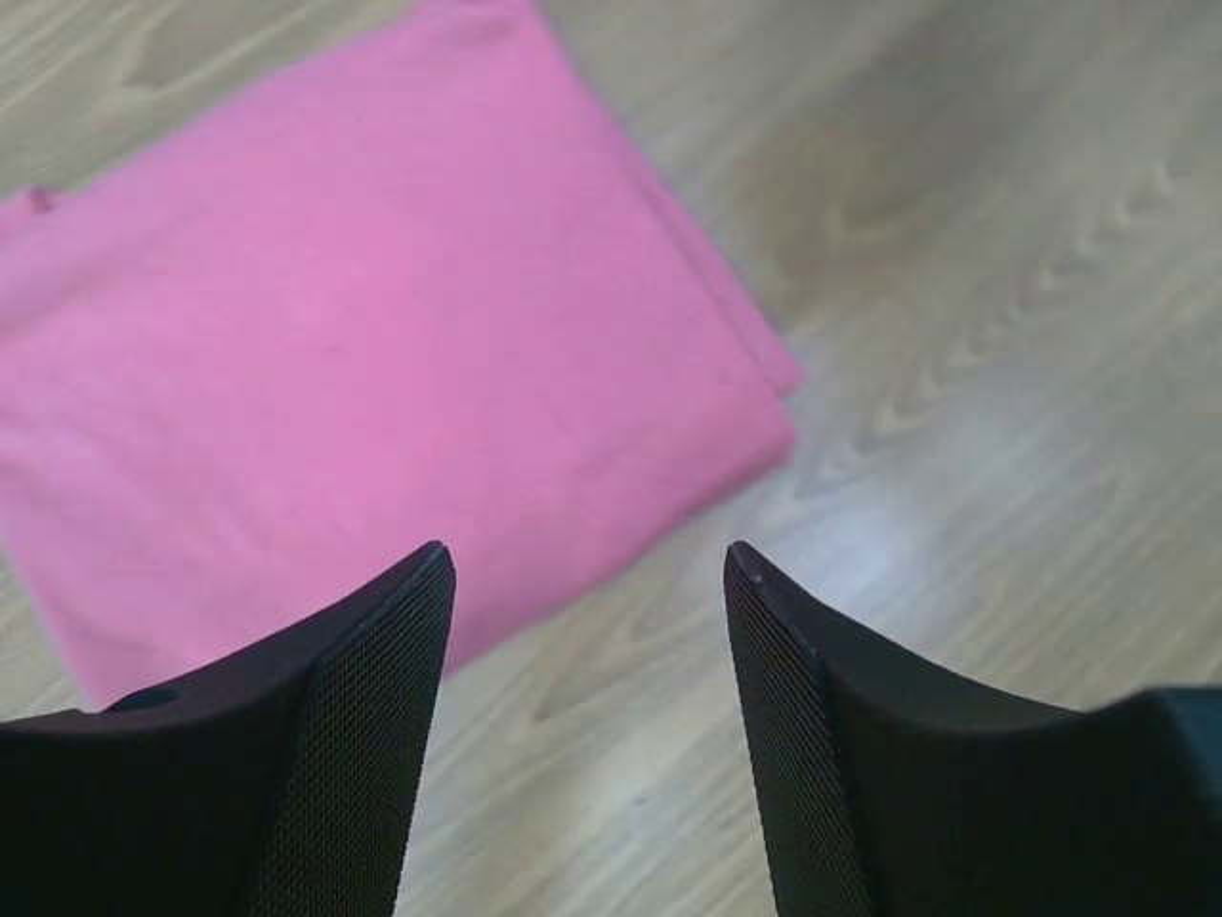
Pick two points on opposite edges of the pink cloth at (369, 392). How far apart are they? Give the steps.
Real span: about 21.3 cm
Endpoints: (228, 102), (492, 643)
Span in the image = sqrt((492 - 228)^2 + (643 - 102)^2) = 602 px
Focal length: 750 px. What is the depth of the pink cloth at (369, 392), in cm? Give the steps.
Distance = focal length * real span / span in the image = 750 * 21.3 / 602 = 26.5 cm
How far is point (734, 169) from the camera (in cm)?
29.0
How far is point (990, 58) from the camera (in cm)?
30.0
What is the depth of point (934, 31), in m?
0.300
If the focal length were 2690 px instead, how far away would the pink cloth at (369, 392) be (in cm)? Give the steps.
Distance = focal length * real span / span in the image = 2690 * 21.3 / 602 = 95.2 cm
